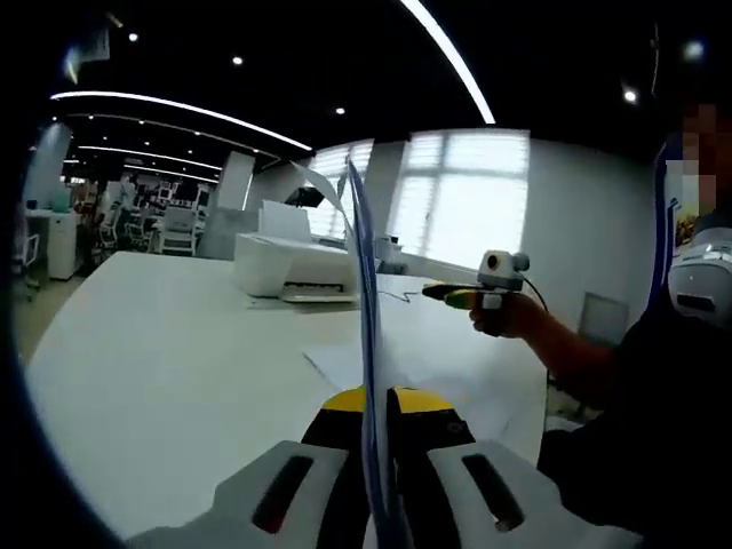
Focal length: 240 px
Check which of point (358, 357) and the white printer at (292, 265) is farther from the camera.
the white printer at (292, 265)
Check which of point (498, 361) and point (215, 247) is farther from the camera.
point (215, 247)
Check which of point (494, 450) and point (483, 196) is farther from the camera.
point (483, 196)
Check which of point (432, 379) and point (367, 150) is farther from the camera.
point (367, 150)
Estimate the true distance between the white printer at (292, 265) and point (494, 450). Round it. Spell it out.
fifty-nine centimetres
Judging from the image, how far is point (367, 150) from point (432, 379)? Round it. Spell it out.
three hundred eighty-six centimetres
